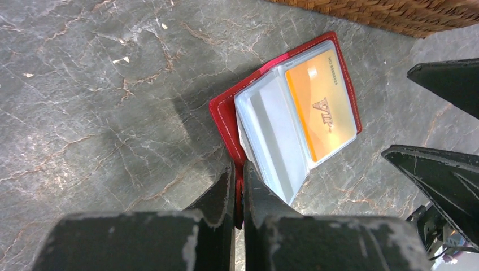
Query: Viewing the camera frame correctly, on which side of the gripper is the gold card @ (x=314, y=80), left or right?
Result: right
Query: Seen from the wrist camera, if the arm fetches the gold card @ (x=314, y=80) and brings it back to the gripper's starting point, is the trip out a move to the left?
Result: no
